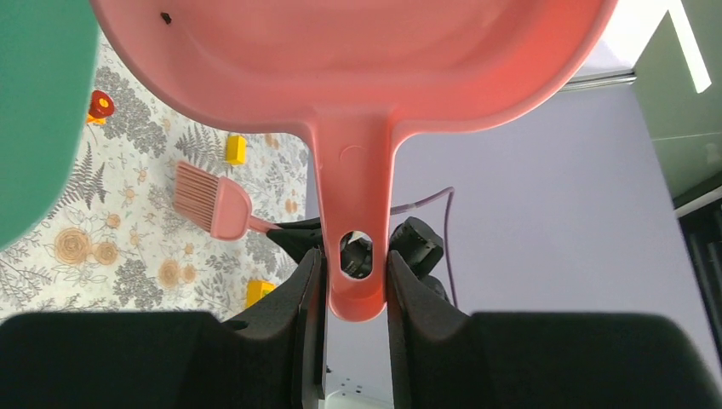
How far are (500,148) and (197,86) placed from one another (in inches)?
41.18

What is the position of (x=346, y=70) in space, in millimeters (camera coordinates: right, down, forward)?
(-6, -49, 130)

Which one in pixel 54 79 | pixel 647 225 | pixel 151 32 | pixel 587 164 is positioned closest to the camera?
pixel 151 32

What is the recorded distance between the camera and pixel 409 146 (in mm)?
1117

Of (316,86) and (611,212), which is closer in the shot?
(316,86)

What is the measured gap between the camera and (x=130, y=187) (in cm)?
47.0

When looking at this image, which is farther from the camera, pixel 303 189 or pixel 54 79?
pixel 303 189

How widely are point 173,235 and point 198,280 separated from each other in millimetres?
91

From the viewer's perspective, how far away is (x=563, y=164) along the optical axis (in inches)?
39.25

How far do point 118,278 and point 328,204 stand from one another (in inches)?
17.04

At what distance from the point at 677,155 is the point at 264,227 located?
2.43m

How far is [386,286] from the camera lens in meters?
0.13

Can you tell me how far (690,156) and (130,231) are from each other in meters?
2.64

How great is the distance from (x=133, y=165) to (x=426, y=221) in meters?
0.75

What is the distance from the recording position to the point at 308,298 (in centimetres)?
9.3

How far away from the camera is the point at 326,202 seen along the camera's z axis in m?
0.13

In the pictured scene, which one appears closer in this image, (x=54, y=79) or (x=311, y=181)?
(x=54, y=79)

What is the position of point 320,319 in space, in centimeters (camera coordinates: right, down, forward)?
(-1.3, 3.3, 10.9)

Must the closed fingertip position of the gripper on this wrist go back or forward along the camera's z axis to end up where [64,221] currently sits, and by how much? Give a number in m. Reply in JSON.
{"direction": "forward", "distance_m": 0.234}

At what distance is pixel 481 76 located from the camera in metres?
0.12

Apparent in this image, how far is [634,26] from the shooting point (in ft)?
2.79

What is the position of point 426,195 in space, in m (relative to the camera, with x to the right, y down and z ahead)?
(0.185, -0.037, 1.060)

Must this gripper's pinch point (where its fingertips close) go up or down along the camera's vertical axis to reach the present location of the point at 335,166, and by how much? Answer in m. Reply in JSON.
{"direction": "up", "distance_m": 0.032}

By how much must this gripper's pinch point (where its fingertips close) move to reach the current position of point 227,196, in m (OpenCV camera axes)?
(-0.191, -0.036, 0.373)

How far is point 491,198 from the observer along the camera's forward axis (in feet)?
3.33

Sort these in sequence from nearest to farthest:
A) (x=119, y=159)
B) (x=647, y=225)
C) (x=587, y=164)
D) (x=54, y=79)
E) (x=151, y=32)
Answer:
1. (x=151, y=32)
2. (x=54, y=79)
3. (x=119, y=159)
4. (x=647, y=225)
5. (x=587, y=164)

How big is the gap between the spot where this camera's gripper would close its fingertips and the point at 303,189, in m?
0.92
